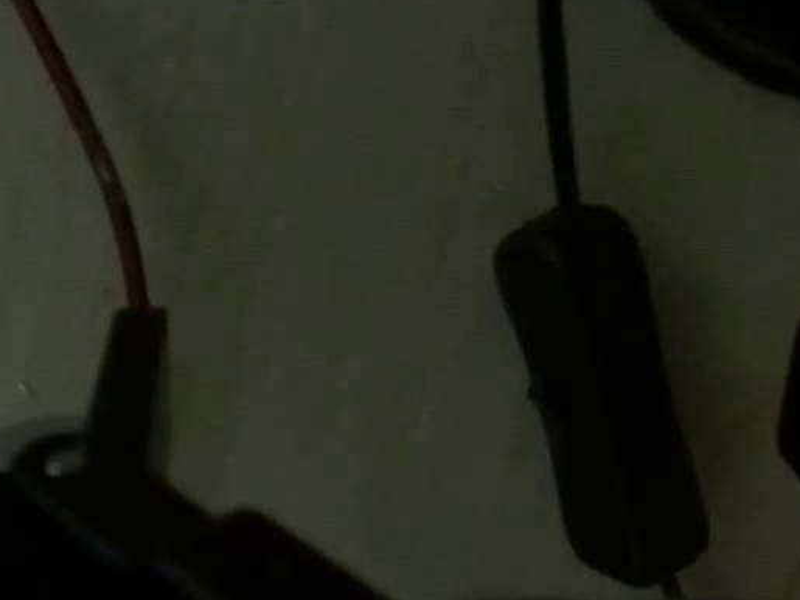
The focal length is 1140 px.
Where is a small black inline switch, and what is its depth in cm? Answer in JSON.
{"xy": [600, 398], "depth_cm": 16.7}
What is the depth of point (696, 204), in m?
0.182
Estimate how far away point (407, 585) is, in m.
0.194
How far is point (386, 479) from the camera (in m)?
0.191
